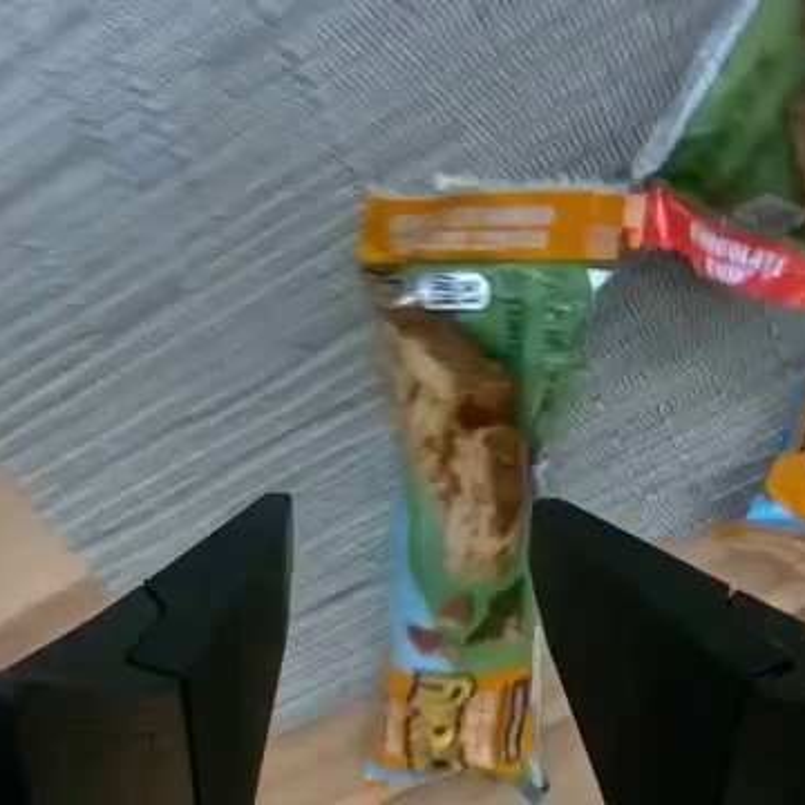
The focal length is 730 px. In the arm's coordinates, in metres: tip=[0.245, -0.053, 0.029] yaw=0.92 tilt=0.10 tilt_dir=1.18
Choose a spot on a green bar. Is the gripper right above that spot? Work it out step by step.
Green bar: pixel (470, 479)
Going straight down, the gripper lands at: (407, 485)
Error right in the picture ≈ 0.011 m
Error up in the picture ≈ 0.002 m
Picture right, in the arm's axes = (cos(yaw), sin(yaw)) = (cos(0.92), sin(0.92)) = (0.606, 0.796)
Picture up, in the arm's axes = (-sin(yaw), cos(yaw)) = (-0.796, 0.606)
Move = error right · picture right + error up · picture up = 0.011 · (0.606, 0.796) + 0.002 · (-0.796, 0.606) = (0.005, 0.010) m
Goal = tip + move = (0.245, -0.053) + (0.005, 0.010) = (0.250, -0.043) m
Distance to move = √(0.005² + 0.010²) = 0.011 m
Lined up (within 0.02 m)? 0.011 < 0.02, so yes
